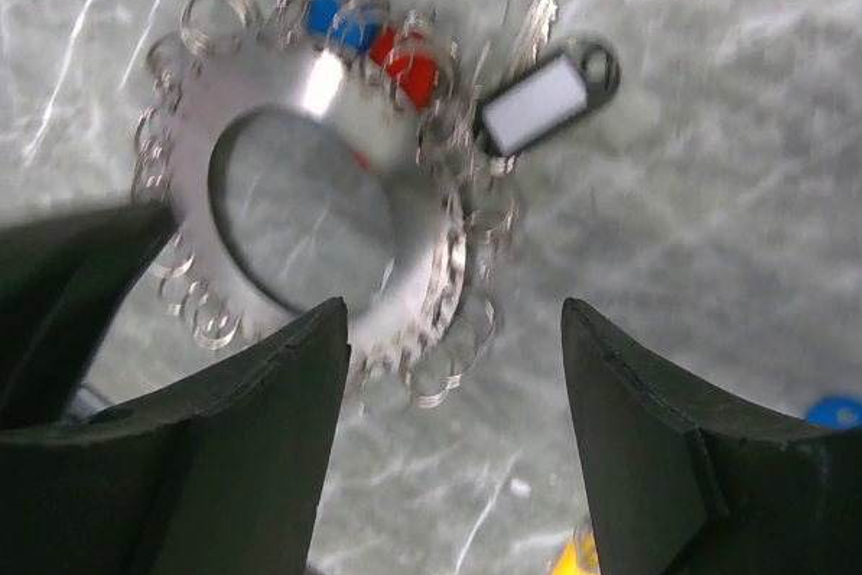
To crop this photo so the red-tagged key seen at (419, 78) is cut out but the black-tagged key seen at (572, 81) stays in, which side should be trimmed: right or left?

left

Rotate the picture so its right edge becomes the top. Is the black-tagged key seen at (572, 81) now above or below the red-tagged key seen at (419, 78)?

above

